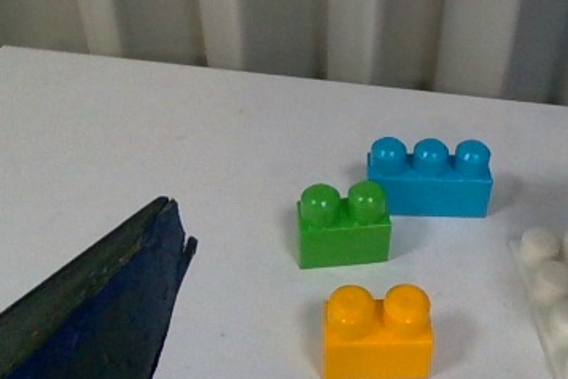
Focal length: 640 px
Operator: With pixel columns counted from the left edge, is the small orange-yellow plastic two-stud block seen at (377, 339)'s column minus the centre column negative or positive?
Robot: Positive.
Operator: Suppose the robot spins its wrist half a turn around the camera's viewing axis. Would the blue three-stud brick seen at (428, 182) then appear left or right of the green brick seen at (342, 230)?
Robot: Left.
